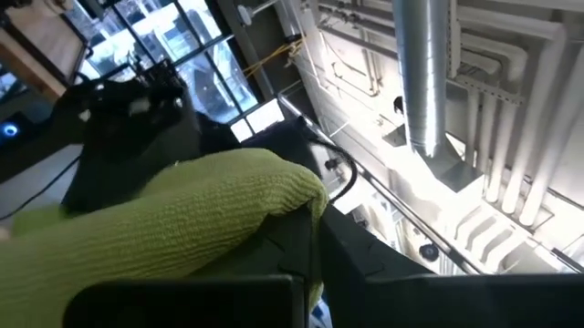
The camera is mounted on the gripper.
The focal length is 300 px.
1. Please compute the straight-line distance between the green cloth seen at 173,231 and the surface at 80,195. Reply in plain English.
6.6 centimeters or so.
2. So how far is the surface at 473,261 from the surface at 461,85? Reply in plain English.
176.3 centimeters
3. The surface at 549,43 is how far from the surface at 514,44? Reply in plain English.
Roughly 24.6 centimeters.
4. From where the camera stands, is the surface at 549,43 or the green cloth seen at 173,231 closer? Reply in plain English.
The green cloth seen at 173,231 is closer to the camera.
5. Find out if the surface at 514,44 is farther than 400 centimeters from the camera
No.
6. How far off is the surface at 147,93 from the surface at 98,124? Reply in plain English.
roughly 3.1 centimeters
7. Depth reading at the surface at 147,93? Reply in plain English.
It's roughly 17.1 centimeters from the lens.
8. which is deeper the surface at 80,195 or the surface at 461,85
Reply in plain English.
The surface at 461,85 is deeper.
